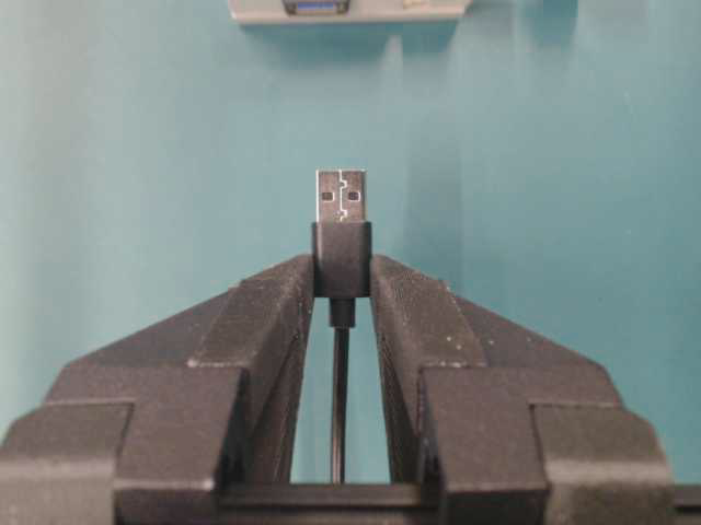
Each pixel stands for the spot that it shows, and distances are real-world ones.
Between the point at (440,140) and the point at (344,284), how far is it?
65 mm

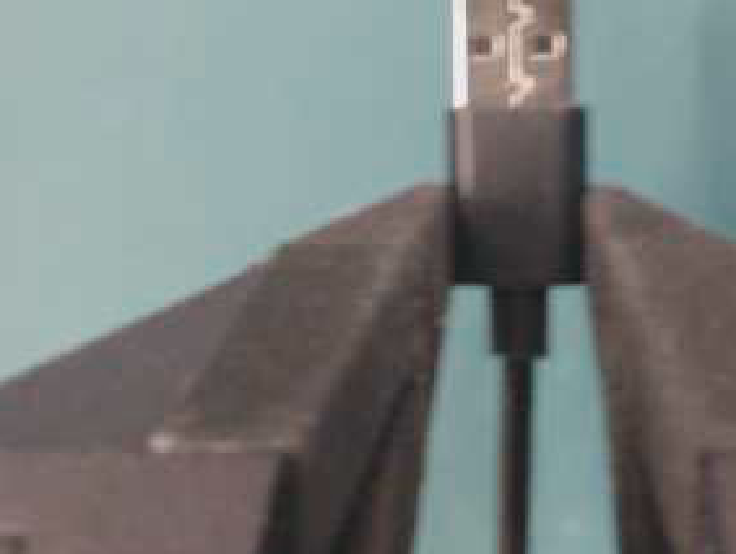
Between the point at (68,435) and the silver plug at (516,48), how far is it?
85 mm

